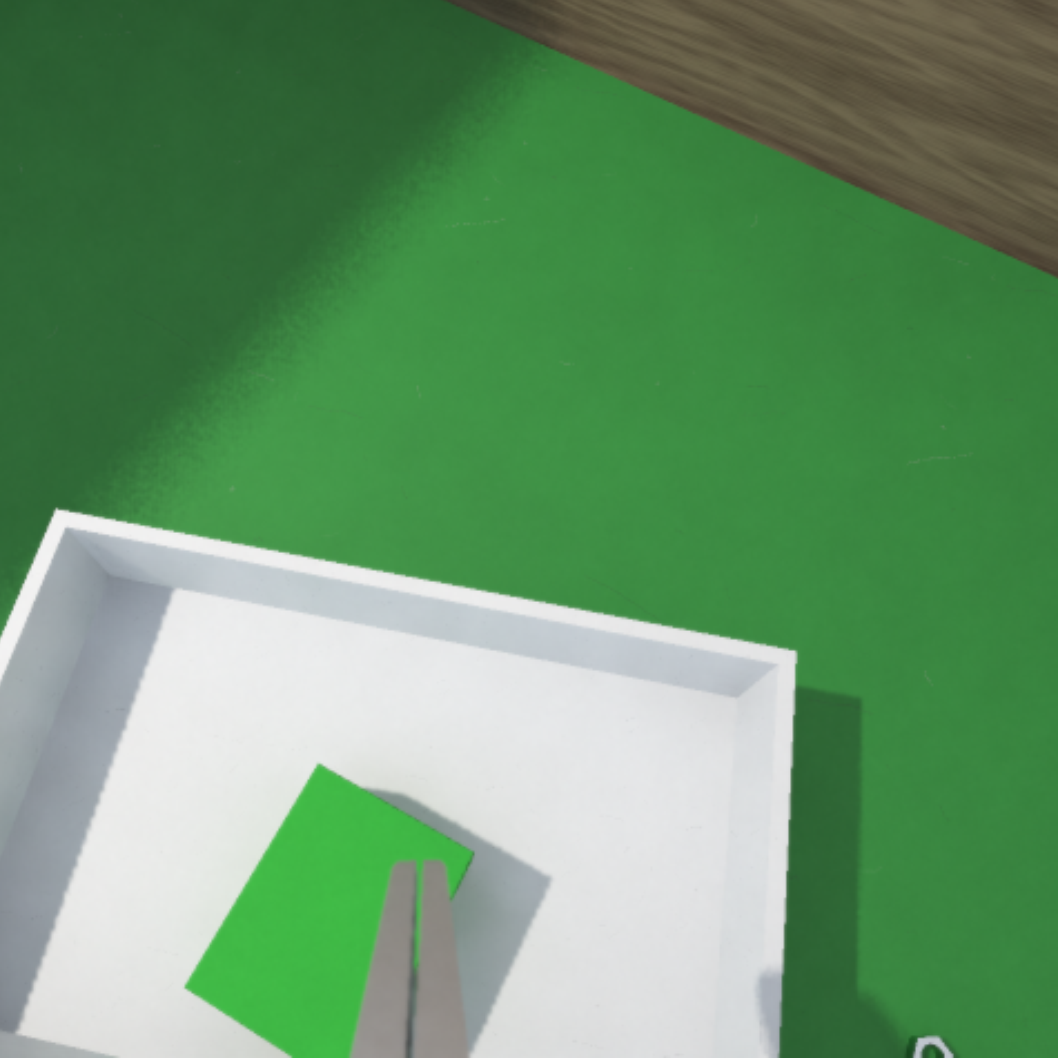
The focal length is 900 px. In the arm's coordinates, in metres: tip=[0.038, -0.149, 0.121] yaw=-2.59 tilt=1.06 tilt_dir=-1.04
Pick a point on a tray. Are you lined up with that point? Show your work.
Tray: pixel (402, 691)
Spot straight below the gripper: (430, 898)
Offset right in the picture ≈ -0.009 m
Offset up in the picture ≈ 0.061 m
Picture right, in the arm's axes = (cos(yaw), sin(yaw)) = (cos(-2.59), sin(-2.59)) = (-0.852, -0.524)
Picture up, in the arm's axes = (-sin(yaw), cos(yaw)) = (0.524, -0.852)
Move = offset right · picture right + offset up · picture up = -0.009 · (-0.852, -0.524) + 0.061 · (0.524, -0.852) = (0.040, -0.047) m
New position = tip + move = (0.038, -0.149) + (0.040, -0.047) = (0.078, -0.196) m
Distance to move = √(0.040² + (-0.047)²) = 0.062 m
Lined up (within 0.02 m)? 0.062 ≥ 0.02, so no
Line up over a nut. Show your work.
Nut: pixel (921, 1043)
Spot straight below the gripper: (430, 898)
Offset right in the picture ≈ 0.132 m
Offset up in the picture ≈ -0.037 m
Picture right, in the arm's axes = (cos(yaw), sin(yaw)) = (cos(-2.59), sin(-2.59)) = (-0.852, -0.524)
Picture up, in the arm's axes = (-sin(yaw), cos(yaw)) = (0.524, -0.852)
Move = offset right · picture right + offset up · picture up = 0.132 · (-0.852, -0.524) + (-0.037) · (0.524, -0.852) = (-0.132, -0.038) m
New position = tip + move = (0.038, -0.149) + (-0.132, -0.038) = (-0.094, -0.187) m
Distance to move = √((-0.132)² + (-0.038)²) = 0.137 m
Lined up to begin with (within 0.02 m)? 0.137 ≥ 0.02, so no
